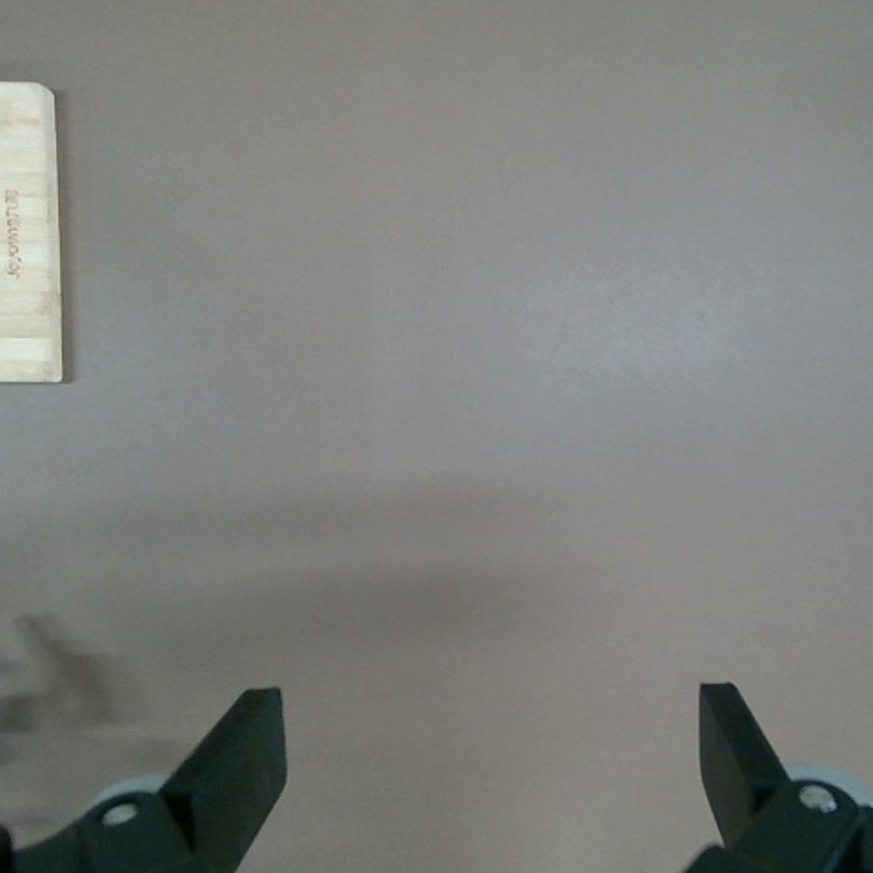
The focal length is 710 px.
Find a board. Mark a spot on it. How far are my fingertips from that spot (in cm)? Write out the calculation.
Where the fingertips would meet: pixel (492, 695), depth ≈ 16.4 cm
Board: pixel (8, 273), depth ≈ 56.7 cm
Ahead = object depth − fingertip depth = 56.7 − 16.4 = 40.3 cm
Right of the fingertips ≈ -42.2 cm
Down from the fingertips ≈ -19.5 cm
Straight-line distance = √(ahead² + right² + down²) = √(40.3² + (-42.2)² + (-19.5)²) = 61.5 cm
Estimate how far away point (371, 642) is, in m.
0.605
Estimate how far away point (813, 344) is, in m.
0.595
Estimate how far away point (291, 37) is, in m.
0.576
